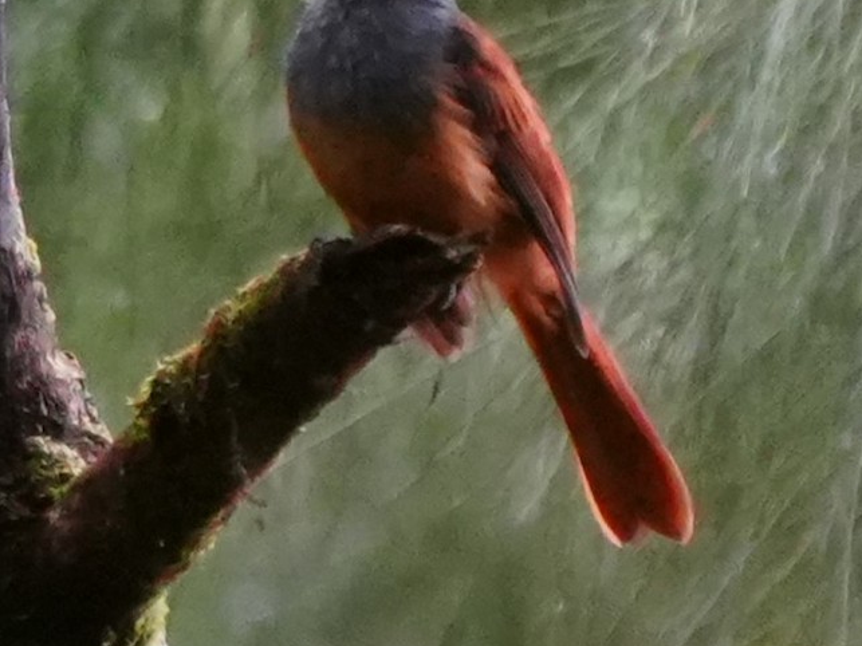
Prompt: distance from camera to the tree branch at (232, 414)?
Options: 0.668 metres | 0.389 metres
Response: 0.668 metres

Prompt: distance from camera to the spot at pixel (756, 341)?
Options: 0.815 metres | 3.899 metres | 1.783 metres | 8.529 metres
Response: 0.815 metres

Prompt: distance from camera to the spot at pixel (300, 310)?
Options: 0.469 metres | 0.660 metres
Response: 0.660 metres

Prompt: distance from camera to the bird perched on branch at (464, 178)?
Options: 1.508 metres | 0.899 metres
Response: 0.899 metres

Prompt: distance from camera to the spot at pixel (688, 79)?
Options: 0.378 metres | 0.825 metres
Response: 0.825 metres

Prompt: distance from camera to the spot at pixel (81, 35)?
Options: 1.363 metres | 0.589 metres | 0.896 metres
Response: 0.896 metres

